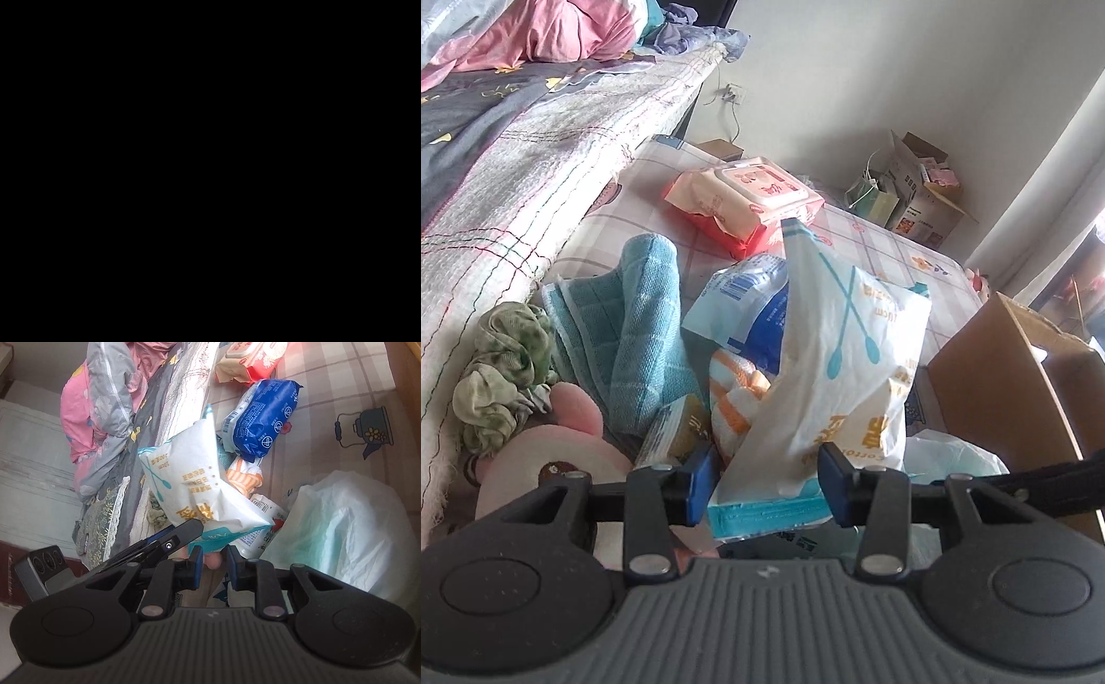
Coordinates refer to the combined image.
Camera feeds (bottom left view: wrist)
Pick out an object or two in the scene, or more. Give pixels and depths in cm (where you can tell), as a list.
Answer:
- blue pack (265, 416): 22.7 cm
- white plastic bag (343, 527)
- checked sheet (335, 389): 20.3 cm
- orange-striped cloth (246, 474): 25.1 cm

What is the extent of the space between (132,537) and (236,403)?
31.9 centimetres

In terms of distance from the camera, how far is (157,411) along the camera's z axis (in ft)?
1.80

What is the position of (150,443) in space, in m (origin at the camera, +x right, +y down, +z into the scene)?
(-0.164, -0.188, 0.524)

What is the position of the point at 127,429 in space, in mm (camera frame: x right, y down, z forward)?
(-357, -352, 782)

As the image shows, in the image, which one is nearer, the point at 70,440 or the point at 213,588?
the point at 213,588

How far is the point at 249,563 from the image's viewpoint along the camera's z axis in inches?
3.81

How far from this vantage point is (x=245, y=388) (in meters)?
0.33

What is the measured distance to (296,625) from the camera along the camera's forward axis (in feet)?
0.16

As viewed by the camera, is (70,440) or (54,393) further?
(54,393)

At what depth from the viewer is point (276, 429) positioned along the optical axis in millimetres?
242

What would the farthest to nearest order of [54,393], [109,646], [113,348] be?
1. [54,393]
2. [113,348]
3. [109,646]

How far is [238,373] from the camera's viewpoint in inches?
11.88

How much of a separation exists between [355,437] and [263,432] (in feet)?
0.37

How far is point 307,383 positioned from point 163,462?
0.24 m

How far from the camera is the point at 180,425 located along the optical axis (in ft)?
1.27

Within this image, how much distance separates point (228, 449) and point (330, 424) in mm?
146

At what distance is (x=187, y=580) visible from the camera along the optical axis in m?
0.09
